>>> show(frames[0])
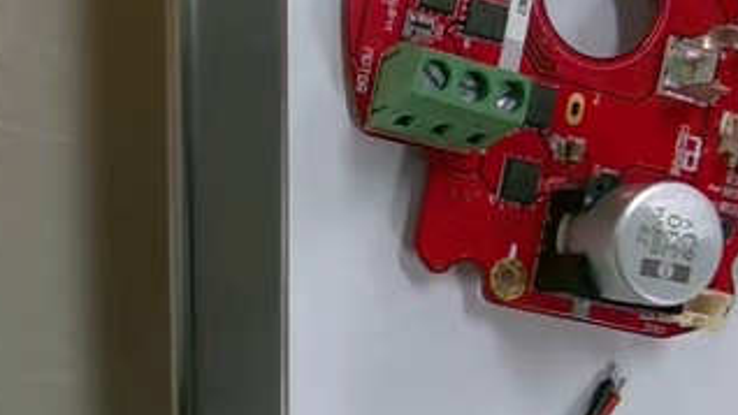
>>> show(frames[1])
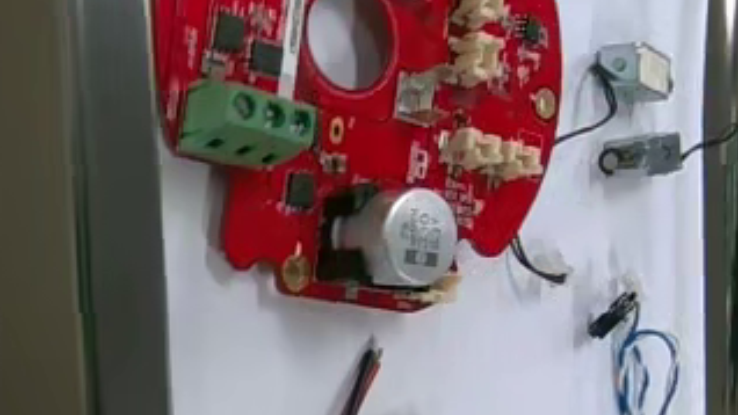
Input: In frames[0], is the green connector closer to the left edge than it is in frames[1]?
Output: no
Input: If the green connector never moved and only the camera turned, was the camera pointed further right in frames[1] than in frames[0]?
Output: yes
